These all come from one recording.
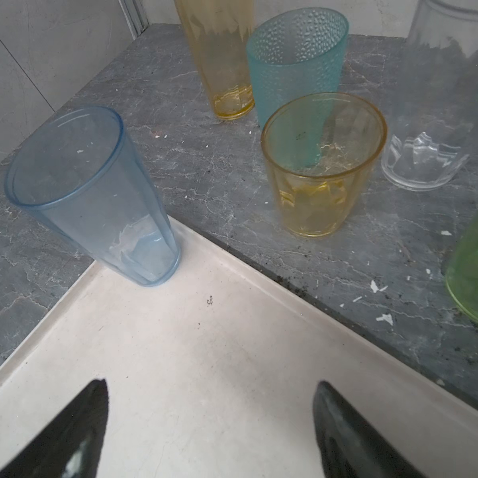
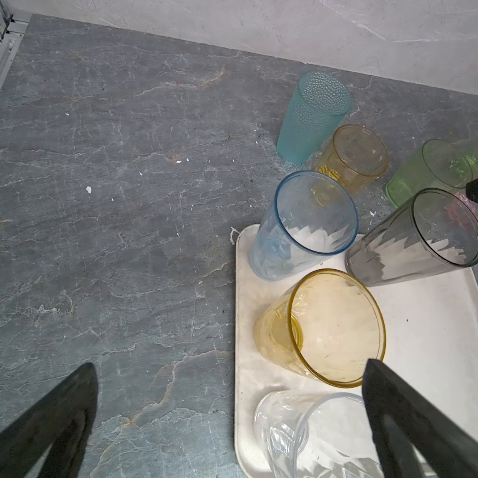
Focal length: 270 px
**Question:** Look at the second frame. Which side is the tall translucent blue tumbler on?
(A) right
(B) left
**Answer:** A

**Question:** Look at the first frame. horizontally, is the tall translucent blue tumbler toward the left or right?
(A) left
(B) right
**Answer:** A

